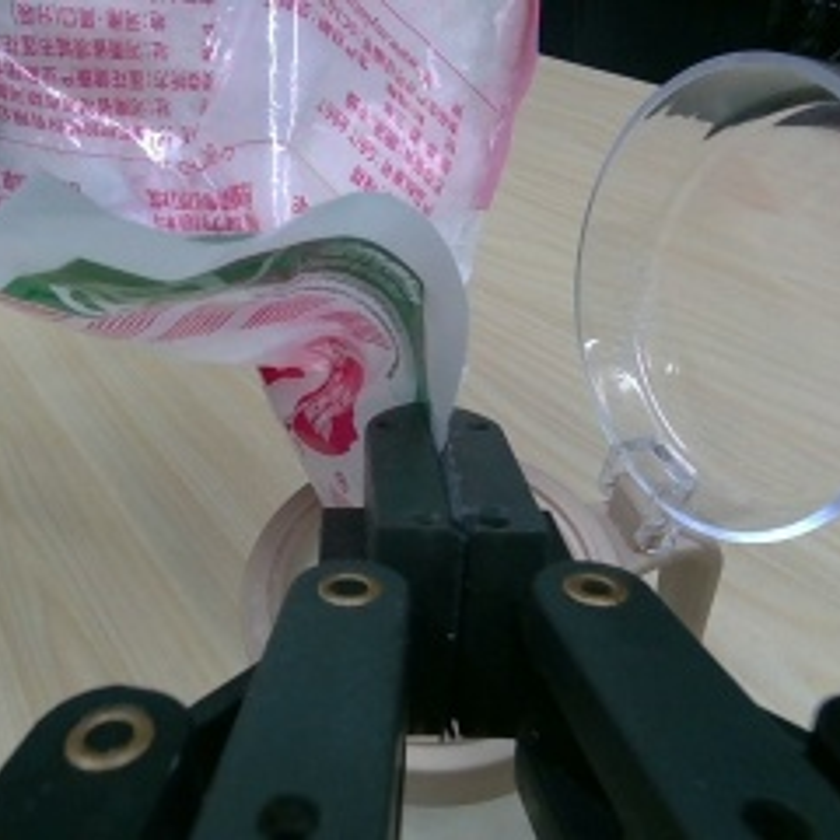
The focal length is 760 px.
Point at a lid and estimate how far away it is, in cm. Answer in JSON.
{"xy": [796, 260], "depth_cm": 14.7}
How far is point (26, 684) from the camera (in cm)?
25.6
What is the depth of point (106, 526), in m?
0.30
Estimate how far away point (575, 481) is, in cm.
29.4
